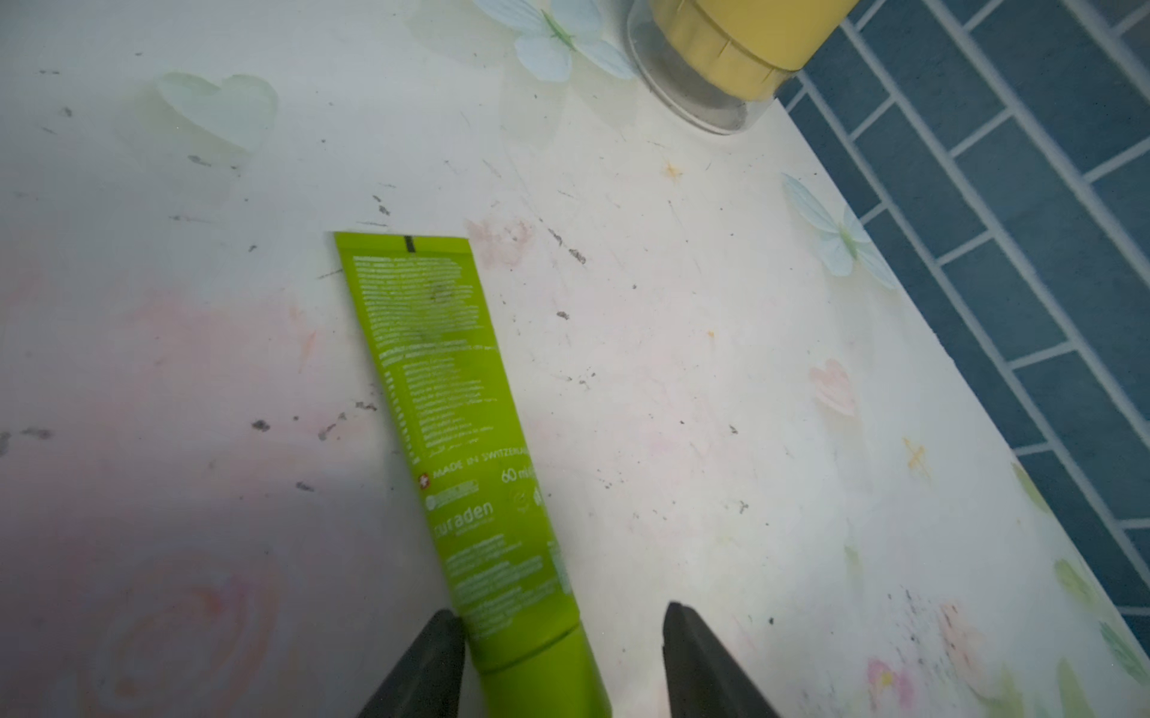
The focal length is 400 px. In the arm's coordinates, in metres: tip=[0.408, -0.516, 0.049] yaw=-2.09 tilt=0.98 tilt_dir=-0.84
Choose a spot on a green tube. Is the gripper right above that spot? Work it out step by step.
Green tube: pixel (413, 277)
Where the gripper would land: (553, 601)
Gap right in the image ≈ -0.046 m
Gap up in the image ≈ 0.088 m
Image right, in the arm's axes = (cos(yaw), sin(yaw)) = (cos(-2.09), sin(-2.09)) = (-0.496, -0.868)
Image up, in the arm's axes = (-sin(yaw), cos(yaw)) = (0.868, -0.496)
Move = gap right × image right + gap up × image up = -0.046 × (-0.496, -0.868) + 0.088 × (0.868, -0.496) = (0.099, -0.004) m
Target = tip + move = (0.408, -0.516) + (0.099, -0.004) = (0.507, -0.520) m
Distance to move = √(0.099² + (-0.004)²) = 0.099 m
Lined up (within 0.02 m)? 0.099 ≥ 0.02, so no
